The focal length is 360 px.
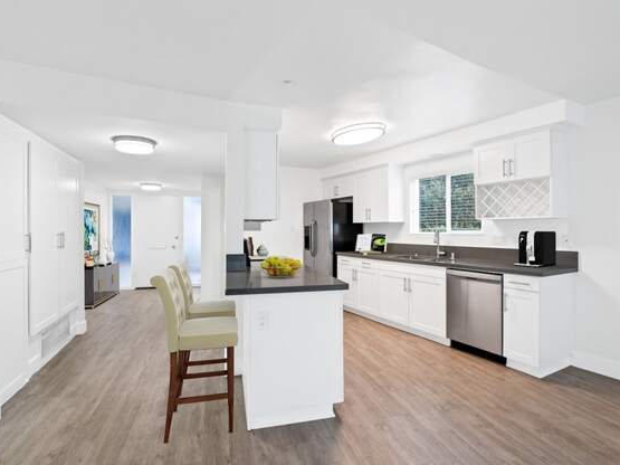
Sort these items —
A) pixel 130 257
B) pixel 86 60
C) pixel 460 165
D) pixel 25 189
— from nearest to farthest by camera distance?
1. pixel 86 60
2. pixel 25 189
3. pixel 460 165
4. pixel 130 257

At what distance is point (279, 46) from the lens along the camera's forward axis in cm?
221

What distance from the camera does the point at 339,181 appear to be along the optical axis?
6.36 metres

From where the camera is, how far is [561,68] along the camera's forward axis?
2544 mm

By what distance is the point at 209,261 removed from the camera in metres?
5.39

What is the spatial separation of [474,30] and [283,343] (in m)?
2.20

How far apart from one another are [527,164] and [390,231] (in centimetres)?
241

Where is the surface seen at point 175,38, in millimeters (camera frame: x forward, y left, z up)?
(2112, 783, 1134)

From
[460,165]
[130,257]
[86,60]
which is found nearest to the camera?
[86,60]

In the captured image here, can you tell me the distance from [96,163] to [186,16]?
11.0ft

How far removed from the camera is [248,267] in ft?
12.1

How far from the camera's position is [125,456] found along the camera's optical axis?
2.05m

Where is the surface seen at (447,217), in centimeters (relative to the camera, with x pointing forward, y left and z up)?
(483, -187, 20)

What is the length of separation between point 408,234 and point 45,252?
4.41 metres

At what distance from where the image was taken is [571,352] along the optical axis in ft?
11.1

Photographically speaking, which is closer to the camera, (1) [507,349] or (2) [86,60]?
(2) [86,60]

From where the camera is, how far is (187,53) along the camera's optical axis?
7.48 feet

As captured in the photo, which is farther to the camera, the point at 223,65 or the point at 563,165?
the point at 563,165

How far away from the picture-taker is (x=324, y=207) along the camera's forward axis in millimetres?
5907

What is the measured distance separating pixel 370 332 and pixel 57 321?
3.45m

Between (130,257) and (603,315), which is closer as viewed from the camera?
(603,315)

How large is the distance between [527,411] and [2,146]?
4194mm

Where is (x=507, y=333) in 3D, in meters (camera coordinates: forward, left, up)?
(3.30, -1.84, -0.94)
